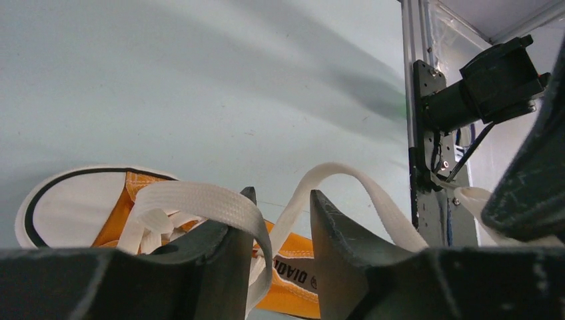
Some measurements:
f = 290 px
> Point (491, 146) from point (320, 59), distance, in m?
0.373 metres
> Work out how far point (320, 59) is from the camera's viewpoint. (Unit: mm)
378 millimetres
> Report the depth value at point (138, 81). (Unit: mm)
258 millimetres
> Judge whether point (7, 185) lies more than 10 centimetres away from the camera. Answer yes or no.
yes
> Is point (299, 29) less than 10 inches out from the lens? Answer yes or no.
no
